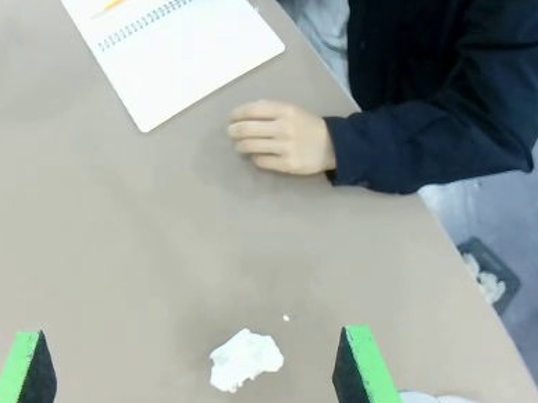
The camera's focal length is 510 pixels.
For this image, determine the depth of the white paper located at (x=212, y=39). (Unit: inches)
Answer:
24.5 in
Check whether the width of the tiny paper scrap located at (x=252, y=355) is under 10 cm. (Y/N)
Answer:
Y
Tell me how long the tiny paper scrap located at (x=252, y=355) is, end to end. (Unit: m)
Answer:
0.081 m
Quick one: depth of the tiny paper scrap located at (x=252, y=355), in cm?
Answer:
55.3 cm
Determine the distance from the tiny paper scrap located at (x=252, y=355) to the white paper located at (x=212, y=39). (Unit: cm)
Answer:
39.2 cm
